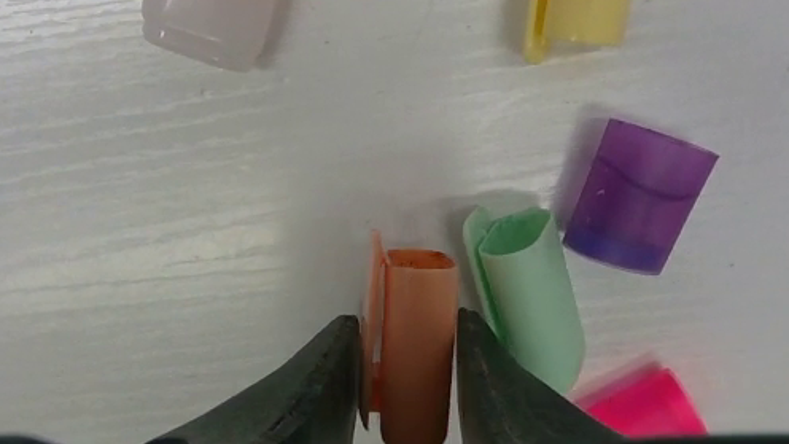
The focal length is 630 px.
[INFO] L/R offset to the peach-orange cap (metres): right by 0.003
